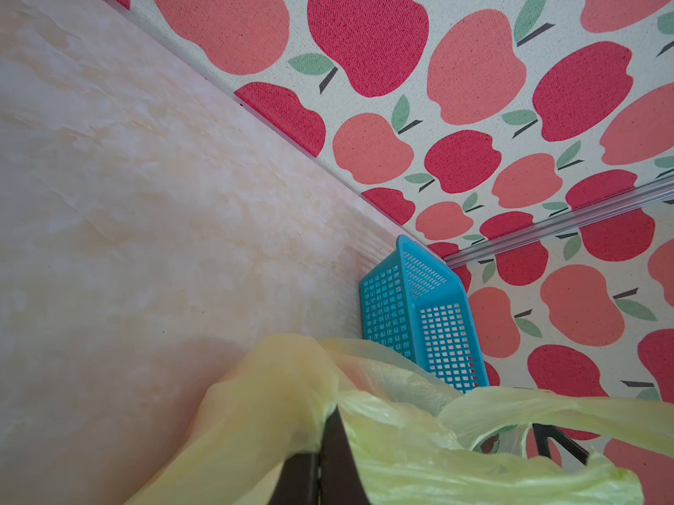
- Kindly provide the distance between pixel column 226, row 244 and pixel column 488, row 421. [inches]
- About 11.2 in.
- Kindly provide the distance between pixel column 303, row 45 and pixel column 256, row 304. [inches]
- About 13.6 in.
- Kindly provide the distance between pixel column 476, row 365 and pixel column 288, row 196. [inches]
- About 17.3 in.
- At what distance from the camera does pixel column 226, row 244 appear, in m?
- About 0.322 m.
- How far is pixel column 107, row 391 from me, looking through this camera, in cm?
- About 20.3 cm.
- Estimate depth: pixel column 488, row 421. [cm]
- About 13.7 cm.
